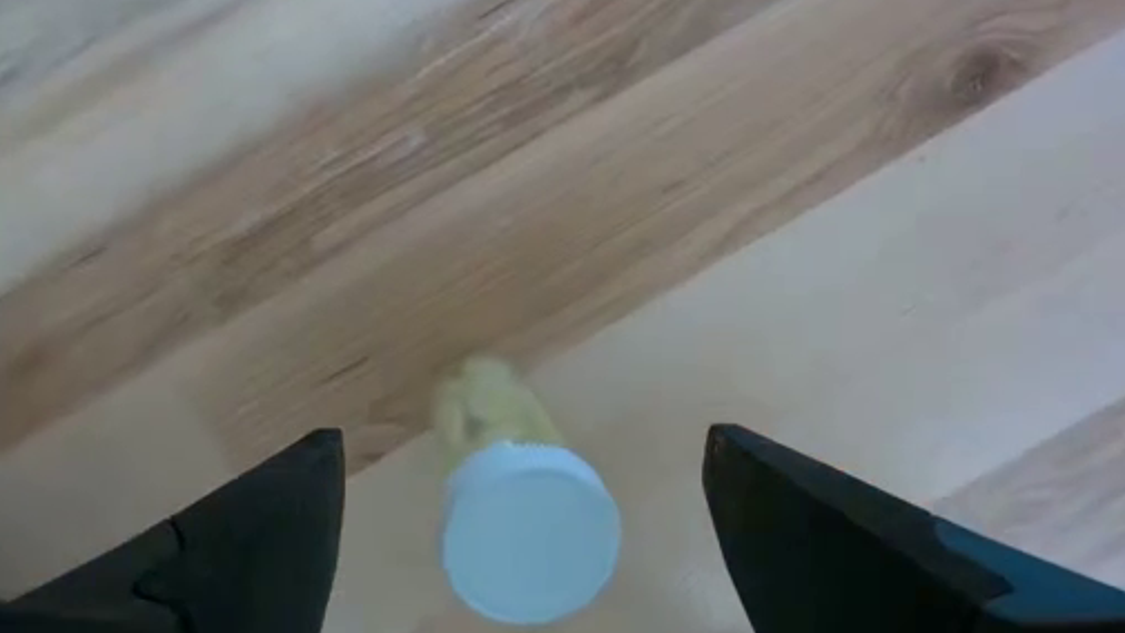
Please work out how wide the white cap is. Use meters. Number only.
0.026
How far off is the white cap from whoever took this picture, in meters? Number only.
0.104
